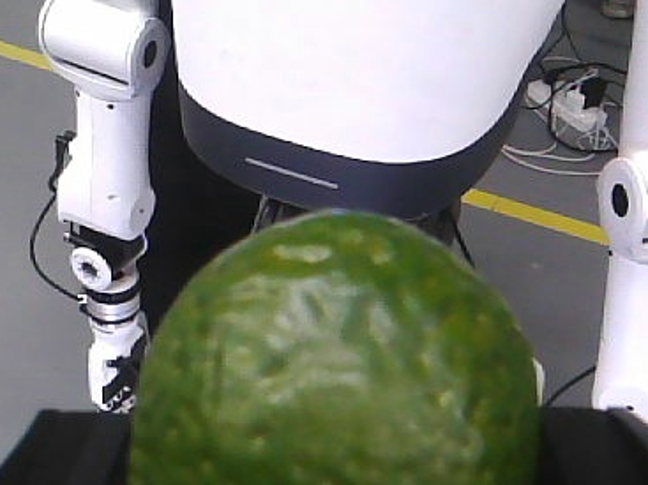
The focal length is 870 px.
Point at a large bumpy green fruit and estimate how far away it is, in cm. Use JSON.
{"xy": [336, 462], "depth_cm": 9.1}
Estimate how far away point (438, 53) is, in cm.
55.9
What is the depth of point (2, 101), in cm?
218.9
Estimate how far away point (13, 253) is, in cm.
177.5
